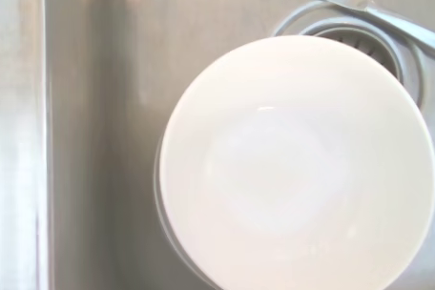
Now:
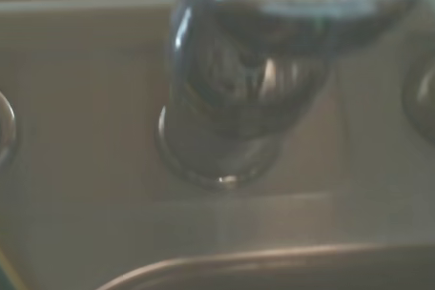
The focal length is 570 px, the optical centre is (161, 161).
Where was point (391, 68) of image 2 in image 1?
out of view
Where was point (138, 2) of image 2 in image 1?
out of view
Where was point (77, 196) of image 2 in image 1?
out of view
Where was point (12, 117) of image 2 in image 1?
out of view
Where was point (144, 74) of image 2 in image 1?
out of view
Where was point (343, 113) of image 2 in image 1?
out of view
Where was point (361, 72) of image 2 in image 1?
out of view
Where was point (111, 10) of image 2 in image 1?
out of view
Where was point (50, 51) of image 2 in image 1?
out of view
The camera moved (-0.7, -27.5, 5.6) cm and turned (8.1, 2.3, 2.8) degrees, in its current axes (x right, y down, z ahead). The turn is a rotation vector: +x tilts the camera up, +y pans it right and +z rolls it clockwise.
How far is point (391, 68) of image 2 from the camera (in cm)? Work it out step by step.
Same point in image 1: out of view, so can't triangulate
Estimated depth: about 25.2 cm
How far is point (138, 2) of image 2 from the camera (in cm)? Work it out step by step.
Same point in image 1: out of view, so can't triangulate
Estimated depth: about 25.4 cm
